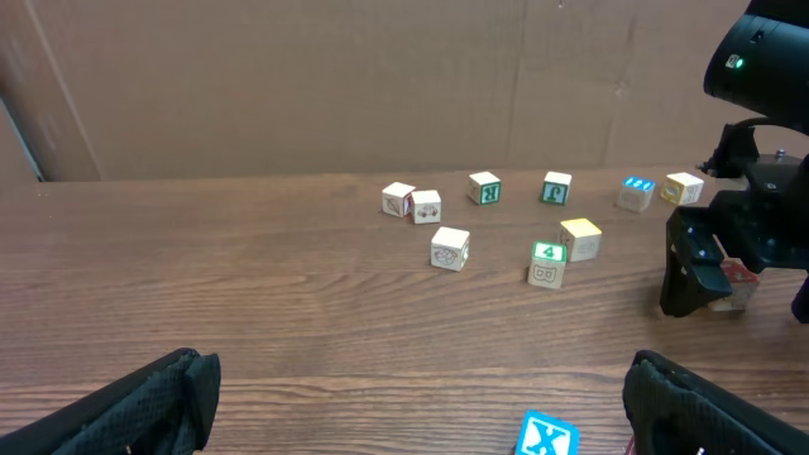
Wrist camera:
[request] Ignore everything else; how wide is the teal-faced cube near (484, 183) (centimeters)? Return JSON.
[reply] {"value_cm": 4.1}
[request] Confirm or deny: the pale cream cube near (450, 239) is wider than 2 cm. Return JSON.
[reply] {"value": true}
[request] Straight-line distance, the teal-faced cube near (484, 183) to the pale cream cube near (450, 239) (centimeters)? Return JSON.
[reply] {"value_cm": 13.8}
[request] What depth does the camera see the teal-faced cube near (484, 183) at (centimeters)? Return JSON.
[reply] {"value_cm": 50.5}
